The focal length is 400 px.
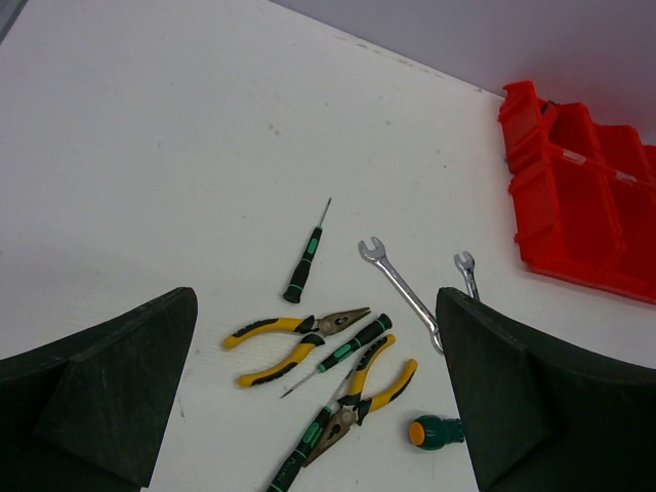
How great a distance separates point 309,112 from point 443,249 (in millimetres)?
259

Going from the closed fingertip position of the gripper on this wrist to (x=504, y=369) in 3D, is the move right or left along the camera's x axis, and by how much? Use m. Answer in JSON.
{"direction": "right", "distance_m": 0.046}

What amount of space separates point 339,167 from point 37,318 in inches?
14.28

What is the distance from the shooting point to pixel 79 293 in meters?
0.359

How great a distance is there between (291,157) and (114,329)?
0.425 metres

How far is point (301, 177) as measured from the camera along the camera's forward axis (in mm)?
497

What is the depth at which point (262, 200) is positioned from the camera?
1.523 feet

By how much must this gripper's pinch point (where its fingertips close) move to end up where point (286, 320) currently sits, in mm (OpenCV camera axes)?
(-39, 53, 258)

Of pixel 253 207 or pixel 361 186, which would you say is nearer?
pixel 253 207

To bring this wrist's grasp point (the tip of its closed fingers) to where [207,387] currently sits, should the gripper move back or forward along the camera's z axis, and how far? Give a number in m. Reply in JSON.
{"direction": "forward", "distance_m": 0.219}

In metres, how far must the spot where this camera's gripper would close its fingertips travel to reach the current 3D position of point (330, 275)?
0.311

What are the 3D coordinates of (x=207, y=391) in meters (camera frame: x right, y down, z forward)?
(-0.113, 0.128, 0.368)

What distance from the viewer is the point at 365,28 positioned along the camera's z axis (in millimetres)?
626

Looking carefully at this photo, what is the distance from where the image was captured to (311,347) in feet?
1.334

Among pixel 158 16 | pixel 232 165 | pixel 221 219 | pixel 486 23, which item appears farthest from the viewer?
pixel 486 23

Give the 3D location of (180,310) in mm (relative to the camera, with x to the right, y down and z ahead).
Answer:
(-51, 20, 135)

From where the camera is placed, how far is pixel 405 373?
43.8 cm

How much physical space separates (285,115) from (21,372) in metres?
0.495

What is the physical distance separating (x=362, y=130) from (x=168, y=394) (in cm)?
49.8

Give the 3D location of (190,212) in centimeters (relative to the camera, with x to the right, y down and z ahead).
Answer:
(-15.0, -4.2, 42.7)

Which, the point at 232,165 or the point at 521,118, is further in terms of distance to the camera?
the point at 521,118

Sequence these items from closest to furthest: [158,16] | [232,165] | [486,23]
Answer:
[232,165] → [158,16] → [486,23]

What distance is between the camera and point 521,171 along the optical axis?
626 millimetres

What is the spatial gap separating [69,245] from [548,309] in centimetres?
59.8

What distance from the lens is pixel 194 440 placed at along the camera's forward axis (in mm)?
350

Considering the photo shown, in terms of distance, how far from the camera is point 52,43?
44.1 cm
